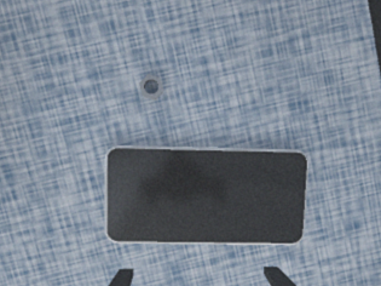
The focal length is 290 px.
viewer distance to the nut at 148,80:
8.7 in
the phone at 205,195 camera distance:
8.7 in
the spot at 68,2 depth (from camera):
8.7 in
